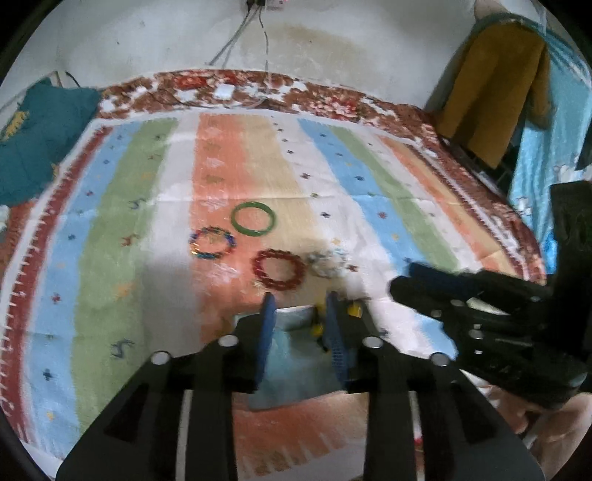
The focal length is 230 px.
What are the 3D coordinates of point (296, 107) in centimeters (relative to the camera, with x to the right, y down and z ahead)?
(-1.3, -52.3, 75.4)

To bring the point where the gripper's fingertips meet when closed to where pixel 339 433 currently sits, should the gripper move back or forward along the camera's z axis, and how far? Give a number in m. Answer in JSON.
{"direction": "forward", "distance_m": 0.046}

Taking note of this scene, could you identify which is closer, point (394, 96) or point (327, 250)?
point (327, 250)

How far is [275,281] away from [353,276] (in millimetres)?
122

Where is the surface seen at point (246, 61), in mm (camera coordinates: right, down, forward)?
(-233, -804, 739)

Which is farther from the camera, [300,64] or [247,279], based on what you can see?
[300,64]

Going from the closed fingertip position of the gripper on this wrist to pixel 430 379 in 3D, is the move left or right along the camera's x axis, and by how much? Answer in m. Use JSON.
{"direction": "right", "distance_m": 0.043}

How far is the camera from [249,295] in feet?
0.922

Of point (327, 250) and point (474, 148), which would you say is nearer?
point (327, 250)

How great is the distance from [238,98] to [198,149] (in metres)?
0.394

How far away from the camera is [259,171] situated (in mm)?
453

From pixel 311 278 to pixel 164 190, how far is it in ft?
0.987

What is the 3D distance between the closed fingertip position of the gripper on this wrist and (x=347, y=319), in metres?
0.042

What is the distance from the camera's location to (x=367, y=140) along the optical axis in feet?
2.444

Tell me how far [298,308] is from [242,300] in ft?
0.293

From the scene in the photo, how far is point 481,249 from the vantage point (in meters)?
0.519

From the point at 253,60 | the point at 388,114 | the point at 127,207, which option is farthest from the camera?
the point at 388,114

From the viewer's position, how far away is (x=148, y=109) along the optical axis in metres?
0.542

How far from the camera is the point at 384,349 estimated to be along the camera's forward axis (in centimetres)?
7.2

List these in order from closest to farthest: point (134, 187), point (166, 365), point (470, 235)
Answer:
point (166, 365)
point (134, 187)
point (470, 235)

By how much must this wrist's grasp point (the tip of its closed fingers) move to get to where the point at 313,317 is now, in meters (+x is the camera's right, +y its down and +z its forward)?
(0.015, 0.041, 0.098)

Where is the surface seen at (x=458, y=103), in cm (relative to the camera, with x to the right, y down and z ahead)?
(87.1, -77.3, 83.5)

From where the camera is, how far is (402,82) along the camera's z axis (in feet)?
3.149

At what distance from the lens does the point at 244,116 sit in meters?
0.611

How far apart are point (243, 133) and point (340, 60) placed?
747 millimetres

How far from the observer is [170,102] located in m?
0.589

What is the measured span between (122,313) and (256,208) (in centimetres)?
27.0
